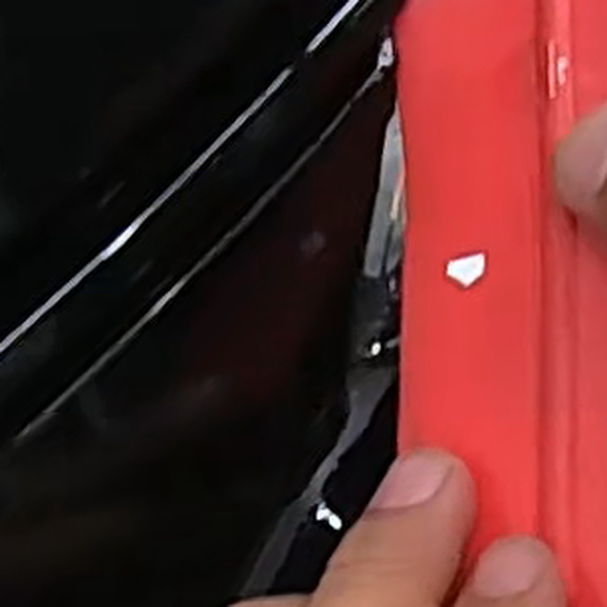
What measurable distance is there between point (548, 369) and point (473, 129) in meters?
0.041

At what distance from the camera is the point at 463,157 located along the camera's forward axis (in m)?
0.201

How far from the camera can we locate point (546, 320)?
0.187m

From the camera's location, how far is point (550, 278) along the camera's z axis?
18.8cm

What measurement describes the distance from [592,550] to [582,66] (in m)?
0.071

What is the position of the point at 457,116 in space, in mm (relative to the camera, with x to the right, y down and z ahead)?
(24, -29, 203)

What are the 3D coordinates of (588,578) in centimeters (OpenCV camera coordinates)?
(4.0, 3.9, 17.4)

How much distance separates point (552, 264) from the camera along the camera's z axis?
188 millimetres

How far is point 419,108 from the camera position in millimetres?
207

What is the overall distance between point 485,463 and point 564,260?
3.2 cm

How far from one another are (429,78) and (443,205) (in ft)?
0.068

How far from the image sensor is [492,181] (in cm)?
19.7

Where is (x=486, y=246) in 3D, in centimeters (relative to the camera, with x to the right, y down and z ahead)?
(2.8, -0.9, 19.6)

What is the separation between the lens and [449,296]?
0.199m

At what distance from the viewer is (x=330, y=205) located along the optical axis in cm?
22.1

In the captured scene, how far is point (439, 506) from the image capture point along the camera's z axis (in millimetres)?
178
